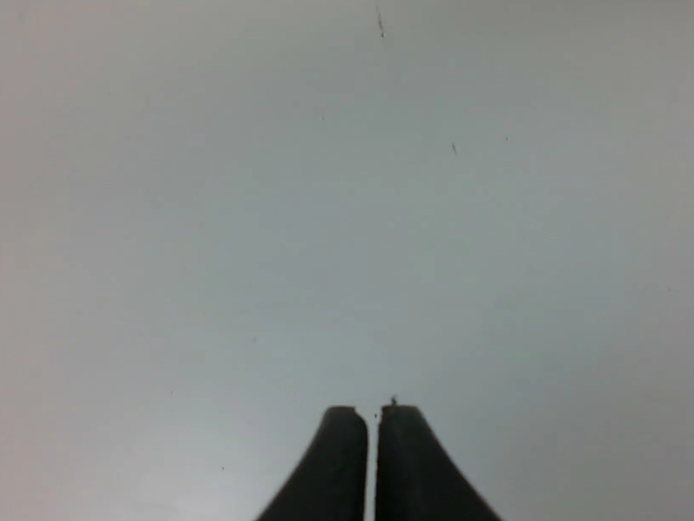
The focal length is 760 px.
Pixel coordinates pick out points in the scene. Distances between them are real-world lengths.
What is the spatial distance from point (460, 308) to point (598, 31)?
152 mm

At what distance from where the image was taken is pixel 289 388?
1.022 feet

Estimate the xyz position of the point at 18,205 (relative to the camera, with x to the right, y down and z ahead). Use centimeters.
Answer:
(-14.2, -2.4, 33.5)

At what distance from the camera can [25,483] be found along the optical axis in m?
0.300

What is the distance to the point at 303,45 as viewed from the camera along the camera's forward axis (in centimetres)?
35.9

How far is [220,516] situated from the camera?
29.7 centimetres

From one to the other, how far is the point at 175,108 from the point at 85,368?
0.400 ft

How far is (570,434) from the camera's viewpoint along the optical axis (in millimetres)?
307

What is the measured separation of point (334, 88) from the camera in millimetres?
353

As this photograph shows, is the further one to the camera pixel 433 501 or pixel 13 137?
pixel 13 137

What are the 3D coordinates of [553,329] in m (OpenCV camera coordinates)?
(0.087, 0.029, 0.319)

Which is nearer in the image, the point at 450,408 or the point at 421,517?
the point at 421,517

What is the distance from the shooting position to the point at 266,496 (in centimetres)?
29.9

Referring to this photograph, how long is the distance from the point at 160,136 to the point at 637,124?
216mm

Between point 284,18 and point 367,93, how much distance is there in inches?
2.18

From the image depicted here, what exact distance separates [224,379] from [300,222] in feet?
0.245

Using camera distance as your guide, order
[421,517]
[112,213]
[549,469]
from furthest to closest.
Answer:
1. [112,213]
2. [549,469]
3. [421,517]

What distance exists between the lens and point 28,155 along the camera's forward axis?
342 millimetres

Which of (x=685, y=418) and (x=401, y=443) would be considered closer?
(x=401, y=443)

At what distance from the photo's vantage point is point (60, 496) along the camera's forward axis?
0.299 m

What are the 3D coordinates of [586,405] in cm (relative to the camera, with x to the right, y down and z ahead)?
(9.8, 5.9, 31.0)

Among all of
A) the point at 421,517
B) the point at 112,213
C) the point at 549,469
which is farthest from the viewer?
the point at 112,213

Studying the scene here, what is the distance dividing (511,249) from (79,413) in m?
0.191
